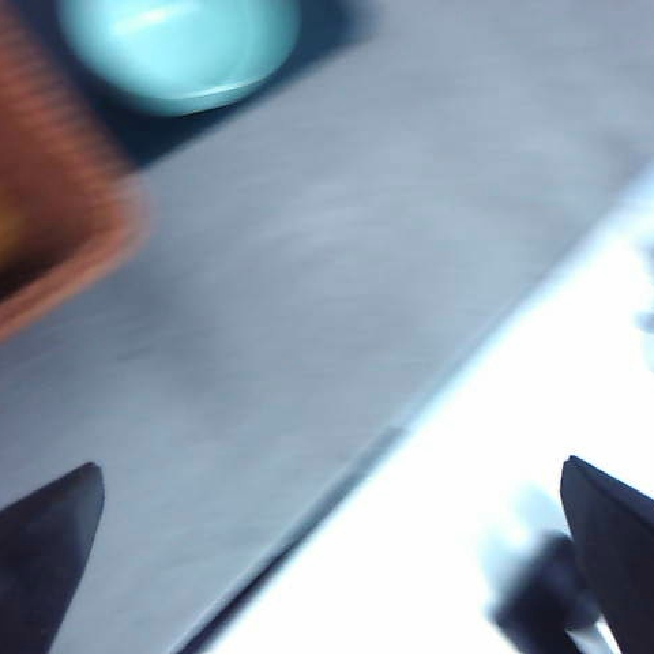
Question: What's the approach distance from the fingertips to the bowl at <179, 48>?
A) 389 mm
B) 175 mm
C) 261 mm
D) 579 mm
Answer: A

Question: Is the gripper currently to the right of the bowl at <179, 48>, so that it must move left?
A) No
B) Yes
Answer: B

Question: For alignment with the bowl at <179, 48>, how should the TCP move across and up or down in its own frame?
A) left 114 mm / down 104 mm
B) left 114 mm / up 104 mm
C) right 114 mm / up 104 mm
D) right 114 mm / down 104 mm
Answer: B

